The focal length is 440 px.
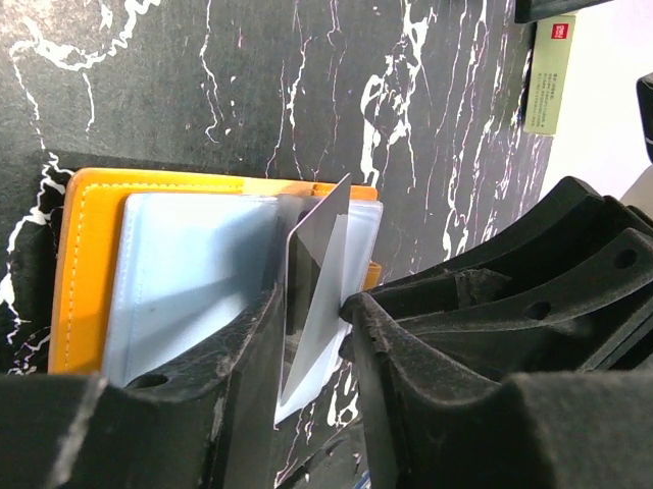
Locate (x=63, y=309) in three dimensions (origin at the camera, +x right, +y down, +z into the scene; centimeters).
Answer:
(-6.4, 1.6, 10.6)

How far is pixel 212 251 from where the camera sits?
136 millimetres

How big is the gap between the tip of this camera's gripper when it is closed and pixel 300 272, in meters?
0.014

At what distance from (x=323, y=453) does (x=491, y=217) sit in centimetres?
30.0

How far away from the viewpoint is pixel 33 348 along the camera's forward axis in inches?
4.41

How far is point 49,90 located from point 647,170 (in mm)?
225

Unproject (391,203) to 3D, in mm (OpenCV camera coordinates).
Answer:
(38, -24, 259)

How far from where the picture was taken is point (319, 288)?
0.575 ft

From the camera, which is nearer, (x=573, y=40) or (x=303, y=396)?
(x=303, y=396)

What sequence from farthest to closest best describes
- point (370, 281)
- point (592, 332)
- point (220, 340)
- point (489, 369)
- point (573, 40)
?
1. point (573, 40)
2. point (370, 281)
3. point (489, 369)
4. point (592, 332)
5. point (220, 340)

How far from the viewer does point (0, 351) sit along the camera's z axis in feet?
0.347

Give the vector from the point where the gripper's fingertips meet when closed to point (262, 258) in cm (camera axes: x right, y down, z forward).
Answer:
(-1.9, -1.4, 0.9)

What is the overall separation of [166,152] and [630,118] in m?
0.689

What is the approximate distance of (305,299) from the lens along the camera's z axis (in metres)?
0.166

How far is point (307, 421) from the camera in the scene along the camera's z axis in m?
0.245

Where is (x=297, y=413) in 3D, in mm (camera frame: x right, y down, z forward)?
(-16, 90, 234)

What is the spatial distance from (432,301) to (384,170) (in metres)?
0.078

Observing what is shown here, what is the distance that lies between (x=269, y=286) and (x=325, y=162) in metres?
0.064

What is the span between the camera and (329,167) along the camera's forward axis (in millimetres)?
199

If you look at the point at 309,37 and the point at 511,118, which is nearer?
the point at 309,37

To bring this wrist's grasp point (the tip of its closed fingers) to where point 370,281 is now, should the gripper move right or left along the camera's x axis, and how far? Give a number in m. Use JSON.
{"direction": "right", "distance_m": 0.028}

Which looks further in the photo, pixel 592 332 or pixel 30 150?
pixel 592 332

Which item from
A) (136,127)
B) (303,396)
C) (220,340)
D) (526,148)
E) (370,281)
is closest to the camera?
(220,340)

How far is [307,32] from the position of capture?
0.165m

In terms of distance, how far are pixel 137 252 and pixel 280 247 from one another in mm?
60

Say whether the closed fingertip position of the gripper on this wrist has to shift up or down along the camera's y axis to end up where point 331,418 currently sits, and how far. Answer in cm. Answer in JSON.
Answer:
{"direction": "down", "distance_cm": 8.8}

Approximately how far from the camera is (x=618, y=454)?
30mm
